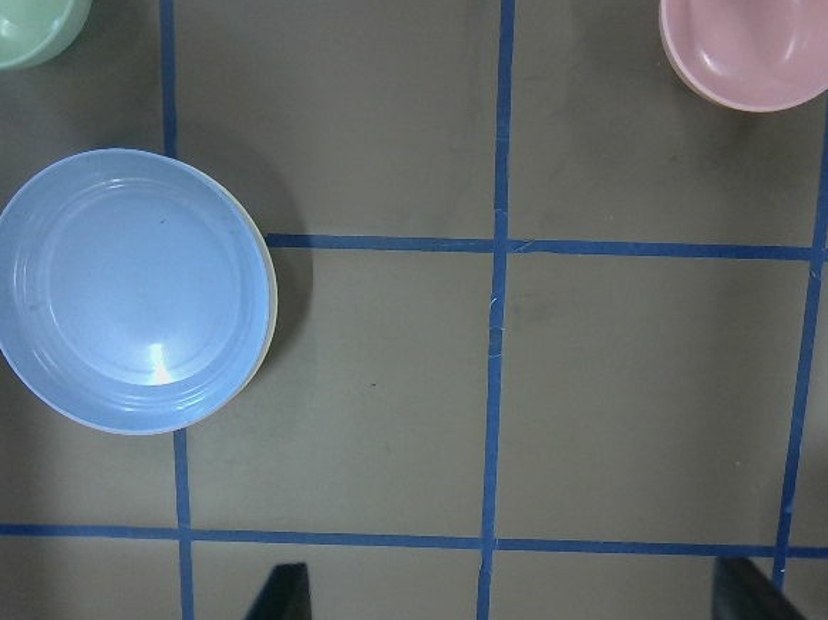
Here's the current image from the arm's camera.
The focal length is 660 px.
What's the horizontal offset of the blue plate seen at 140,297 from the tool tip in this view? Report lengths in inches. Left by 10.0in.
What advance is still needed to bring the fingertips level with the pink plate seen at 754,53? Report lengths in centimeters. Around 33.4cm.
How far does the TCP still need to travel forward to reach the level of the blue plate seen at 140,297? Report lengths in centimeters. Around 34.9cm.
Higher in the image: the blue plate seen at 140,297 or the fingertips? The blue plate seen at 140,297.
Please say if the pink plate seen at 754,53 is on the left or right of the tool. Right.
